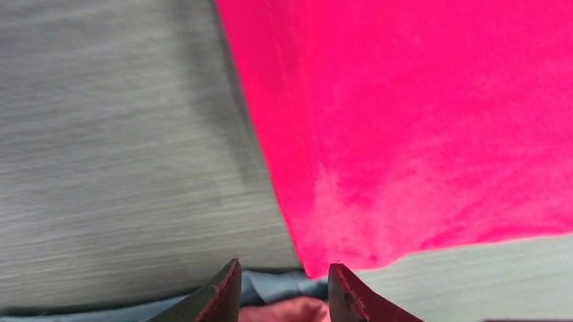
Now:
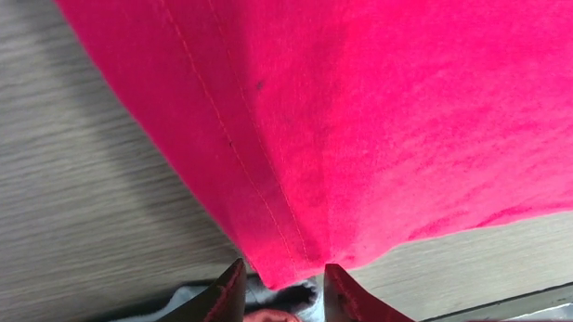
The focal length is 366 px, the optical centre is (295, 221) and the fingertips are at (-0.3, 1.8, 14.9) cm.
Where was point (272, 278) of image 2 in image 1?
[313, 268]
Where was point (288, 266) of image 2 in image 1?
[326, 258]
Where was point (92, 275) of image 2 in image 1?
[186, 249]
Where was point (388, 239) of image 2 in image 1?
[403, 245]
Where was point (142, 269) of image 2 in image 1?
[221, 249]
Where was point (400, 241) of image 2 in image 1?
[413, 249]
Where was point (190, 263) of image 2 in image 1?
[257, 248]
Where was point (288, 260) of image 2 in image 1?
[326, 252]
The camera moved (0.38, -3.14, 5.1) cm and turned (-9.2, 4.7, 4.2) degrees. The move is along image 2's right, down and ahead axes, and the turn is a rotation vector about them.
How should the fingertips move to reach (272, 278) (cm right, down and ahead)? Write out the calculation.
Match in image 1: (313, 268)
Lens distortion: small
Corrected for the turn = (313, 268) rotated by (9.2, -4.7, -4.2) degrees = (284, 209)
Parallax in y = 209 - 278 = -69 px
Pixels from centre = 209 - 221 = -12 px
Depth = (focal length · move down - pixels from centre · move ahead) / parallax = (366 · (-3.14) - (-12) · 5.1) / (-69) = (-1149.24 - (-61.2)) / (-69) = -1088.04 / (-69) = 15.8 cm
Right of the camera = (x - centre x) · depth / focal length = (272 - 295) · 15.8 / 366 = -1.0 cm
Down from the camera = (y - centre y) · depth / focal length = (278 - 221) · 15.8 / 366 = 2.5 cm
Offset = (right, down, depth) - fingertips = (-1.0, 2.5, 15.8) - (-0.3, 1.8, 14.9) = (-0.7, 0.7, 0.9) cm
If I closed now, would that point be between the fingertips? maybe
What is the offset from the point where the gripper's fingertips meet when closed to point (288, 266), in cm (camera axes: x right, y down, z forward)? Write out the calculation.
Match in image 1: (326, 258)
Lens distortion: small
Corrected for the turn = (326, 258) rotated by (9.2, -4.7, -4.2) degrees = (296, 198)
Parallax in y = 198 - 266 = -68 px
Pixels from centre = 198 - 221 = -23 px
Depth = (focal length · move down - pixels from centre · move ahead) / parallax = (366 · (-3.14) - (-23) · 5.1) / (-68) = (-1149.24 - (-117.3)) / (-68) = -1031.94 / (-68) = 15.2 cm
Right of the camera = (x - centre x) · depth / focal length = (288 - 295) · 15.2 / 366 = -0.3 cm
Down from the camera = (y - centre y) · depth / focal length = (266 - 221) · 15.2 / 366 = 1.9 cm
Offset = (right, down, depth) - fingertips = (-0.3, 1.9, 15.2) - (-0.3, 1.8, 14.9) = (0.0, 0.1, 0.3) cm
If I closed now, would that point be between the fingertips? yes
